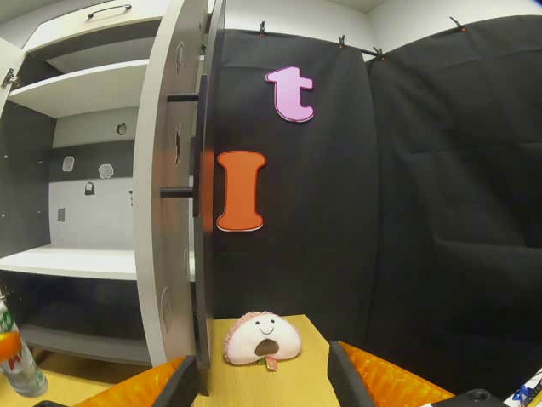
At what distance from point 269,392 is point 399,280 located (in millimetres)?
596

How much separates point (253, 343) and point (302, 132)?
0.75 metres

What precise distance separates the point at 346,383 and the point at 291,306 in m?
0.82

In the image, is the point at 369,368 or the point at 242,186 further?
the point at 242,186

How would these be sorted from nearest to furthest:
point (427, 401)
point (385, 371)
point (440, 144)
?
point (427, 401)
point (385, 371)
point (440, 144)

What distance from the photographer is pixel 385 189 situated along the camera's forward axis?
0.87m

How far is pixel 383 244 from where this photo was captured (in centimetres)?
85.9

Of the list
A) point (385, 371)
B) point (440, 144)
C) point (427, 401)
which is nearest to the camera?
point (427, 401)

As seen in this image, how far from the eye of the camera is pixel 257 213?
2.691 ft

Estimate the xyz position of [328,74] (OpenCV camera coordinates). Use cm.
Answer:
(23.4, -61.2, 88.2)

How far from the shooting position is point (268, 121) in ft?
2.74

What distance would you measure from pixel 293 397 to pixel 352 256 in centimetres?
58.9

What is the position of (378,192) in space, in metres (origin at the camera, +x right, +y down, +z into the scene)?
(0.395, -0.064, 0.895)

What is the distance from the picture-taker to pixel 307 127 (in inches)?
33.85

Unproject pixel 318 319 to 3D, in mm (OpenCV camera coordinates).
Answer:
(185, 479, 856)

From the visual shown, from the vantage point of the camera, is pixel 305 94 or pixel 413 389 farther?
pixel 305 94

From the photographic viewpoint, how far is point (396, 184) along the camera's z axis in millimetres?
827

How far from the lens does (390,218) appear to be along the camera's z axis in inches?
33.21

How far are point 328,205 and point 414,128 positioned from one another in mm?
459

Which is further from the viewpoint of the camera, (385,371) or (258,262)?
(258,262)

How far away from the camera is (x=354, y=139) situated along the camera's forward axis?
0.88 m

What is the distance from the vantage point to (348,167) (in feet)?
2.87

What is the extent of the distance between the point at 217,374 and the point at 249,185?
622 mm
